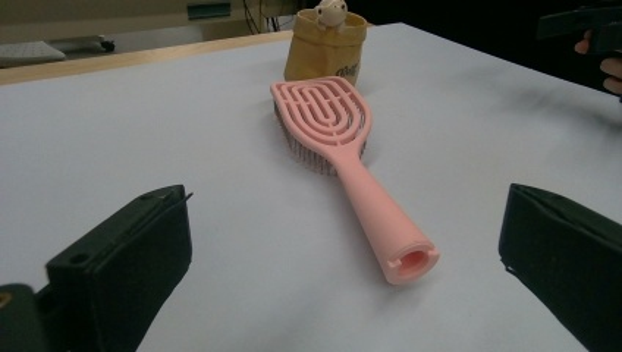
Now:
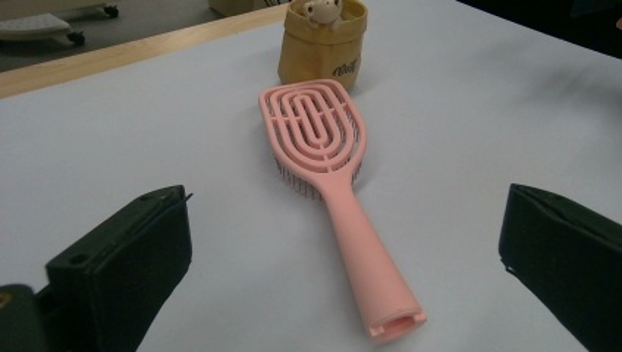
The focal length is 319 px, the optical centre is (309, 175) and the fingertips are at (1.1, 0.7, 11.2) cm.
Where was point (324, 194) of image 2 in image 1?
[334, 162]
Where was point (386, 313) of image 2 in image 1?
[402, 244]
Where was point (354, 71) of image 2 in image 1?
[354, 75]
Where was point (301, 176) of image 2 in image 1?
[312, 148]
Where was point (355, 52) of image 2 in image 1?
[356, 57]
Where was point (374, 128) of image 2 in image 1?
[375, 122]
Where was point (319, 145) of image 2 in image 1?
[328, 124]
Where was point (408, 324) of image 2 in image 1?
[420, 265]
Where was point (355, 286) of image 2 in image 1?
[370, 231]
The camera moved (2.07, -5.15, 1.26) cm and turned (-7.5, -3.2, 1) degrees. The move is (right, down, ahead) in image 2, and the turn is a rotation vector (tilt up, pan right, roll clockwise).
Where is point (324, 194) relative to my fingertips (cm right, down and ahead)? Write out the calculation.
Match in image 1: (334, 162)
Lens distortion: small
With the camera's turn undone = (334, 162) rotated by (7.5, 3.2, -1) degrees = (352, 119)
Shift in y = 119 - 194 = -75 px
Pixels from centre = 119 - 175 = -56 px
Depth = (focal length * move down - pixels from centre * move ahead) / shift = (319 * (-5.15) - (-56) * 1.26) / (-75) = (-1642.85 - (-70.56)) / (-75) = -1572.29 / (-75) = 21.0 cm
Right of the camera = (x - centre x) * depth / focal length = (324 - 309) * 21.0 / 319 = 1.0 cm
Down from the camera = (y - centre y) * depth / focal length = (194 - 175) * 21.0 / 319 = 1.3 cm
From the fingertips = (right, down, depth) - fingertips = (1.0, 1.3, 21.0) - (1.1, 0.7, 11.2) = (-0.1, 0.6, 9.8) cm
Would the fingertips close on that exact spot? no
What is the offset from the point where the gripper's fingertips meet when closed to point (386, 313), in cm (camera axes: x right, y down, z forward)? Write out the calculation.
Match in image 1: (402, 244)
Lens distortion: small
With the camera's turn undone = (402, 244) rotated by (7.5, 3.2, -1) degrees = (421, 200)
Shift in y = 200 - 313 = -113 px
Pixels from centre = 200 - 175 = 25 px
Depth = (focal length * move down - pixels from centre * move ahead) / shift = (319 * (-5.15) - 25 * 1.26) / (-113) = (-1642.85 - 31.5) / (-113) = -1674.35 / (-113) = 14.8 cm
Right of the camera = (x - centre x) * depth / focal length = (386 - 309) * 14.8 / 319 = 3.6 cm
Down from the camera = (y - centre y) * depth / focal length = (313 - 175) * 14.8 / 319 = 6.4 cm
From the fingertips = (right, down, depth) - fingertips = (3.6, 6.4, 14.8) - (1.1, 0.7, 11.2) = (2.5, 5.7, 3.6) cm
Would the fingertips close on that exact spot? no
